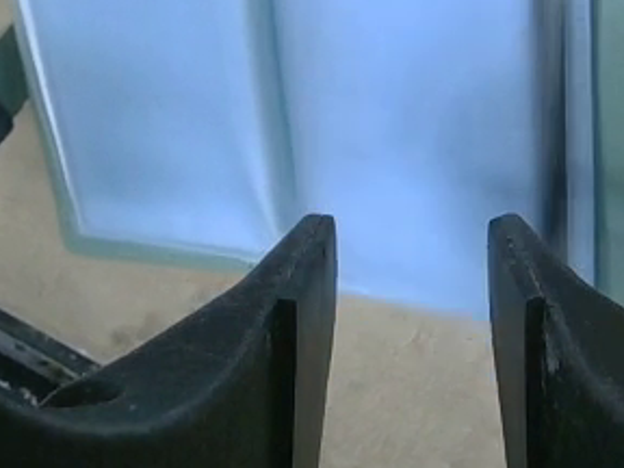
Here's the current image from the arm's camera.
Distance of the point at (482, 466) from camera < 340 millimeters?
yes
How big is the depth gap between the point at (135, 291) and the point at (237, 150)?
~67 millimeters
Out of the point at (343, 365) and the point at (375, 269), which is closer in?
the point at (375, 269)
nearer the camera? the point at (282, 384) or the point at (139, 191)
the point at (282, 384)
From the point at (237, 150), how far is the point at (482, 466)?
~99 millimeters
Can you measure the point at (343, 365) to the point at (135, 291)?
~73 millimeters
